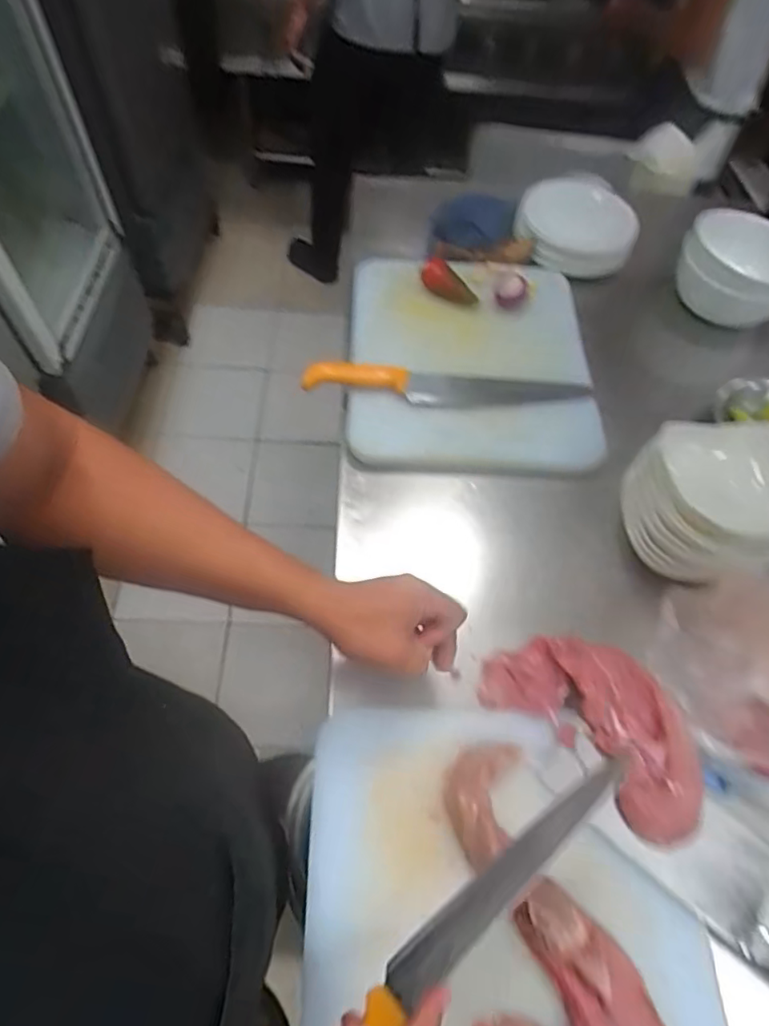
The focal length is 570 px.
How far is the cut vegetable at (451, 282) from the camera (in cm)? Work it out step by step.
Endpoints: (427, 258), (471, 306)
True size ~ 10.1 cm
Size in pixels = sqrt((471 - 427)**2 + (306 - 258)**2) = 65 px
Depth = focal length * true size / size in pixels = 570 * 10.1 / 65 = 88.6 cm
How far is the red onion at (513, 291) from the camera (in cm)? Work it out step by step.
Endpoints: (511, 271), (511, 310)
True size ~ 5.9 cm
Size in pixels = 310 - 271 = 39 px
Depth = focal length * true size / size in pixels = 570 * 5.9 / 39 = 86.2 cm
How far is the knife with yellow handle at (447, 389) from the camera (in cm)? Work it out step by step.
Endpoints: (306, 368), (590, 396)
True size ~ 38.5 cm
Size in pixels = sqrt((590 - 306)**2 + (396 - 368)**2) = 285 px
Depth = focal length * true size / size in pixels = 570 * 38.5 / 285 = 77.0 cm
